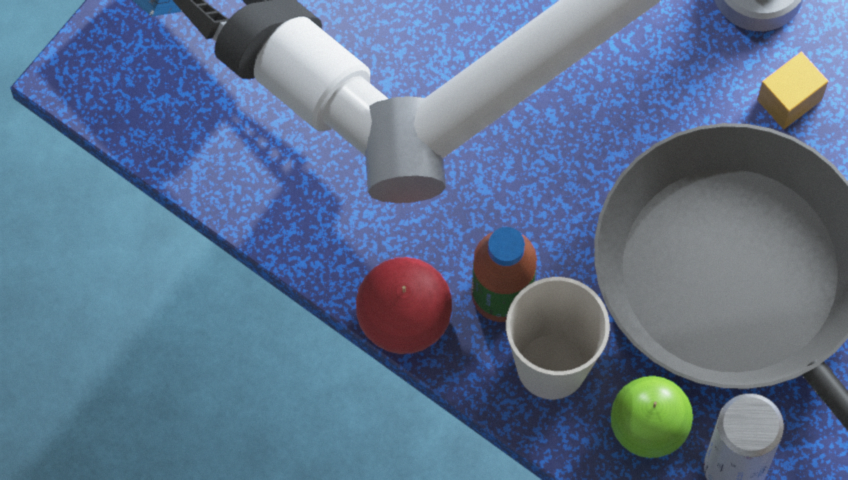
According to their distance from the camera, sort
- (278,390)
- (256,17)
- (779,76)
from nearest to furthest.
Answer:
(256,17)
(779,76)
(278,390)

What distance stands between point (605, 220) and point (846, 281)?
0.703ft

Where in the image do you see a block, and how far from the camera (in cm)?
(792,90), 274.4 cm

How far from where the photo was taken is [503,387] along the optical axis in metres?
2.698

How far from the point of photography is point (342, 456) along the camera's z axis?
3.330m

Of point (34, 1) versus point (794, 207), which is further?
point (34, 1)

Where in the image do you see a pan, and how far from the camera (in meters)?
(730,259), 2.734 meters

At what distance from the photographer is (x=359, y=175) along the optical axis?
9.061 ft

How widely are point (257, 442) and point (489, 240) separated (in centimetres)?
79.1

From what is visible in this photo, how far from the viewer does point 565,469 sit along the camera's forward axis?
2673 mm

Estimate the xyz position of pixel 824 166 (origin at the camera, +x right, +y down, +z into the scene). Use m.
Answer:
(0.345, -0.063, 2.724)

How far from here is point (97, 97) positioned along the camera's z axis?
2785 mm

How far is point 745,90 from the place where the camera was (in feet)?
9.158

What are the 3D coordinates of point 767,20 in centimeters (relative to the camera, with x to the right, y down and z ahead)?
(30.3, -19.3, 278.4)

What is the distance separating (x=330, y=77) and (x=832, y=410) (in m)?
0.508

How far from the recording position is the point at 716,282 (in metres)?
2.726

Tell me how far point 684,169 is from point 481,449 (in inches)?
26.23

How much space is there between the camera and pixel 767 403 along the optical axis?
2.554 meters

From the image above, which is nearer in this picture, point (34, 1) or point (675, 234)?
point (675, 234)
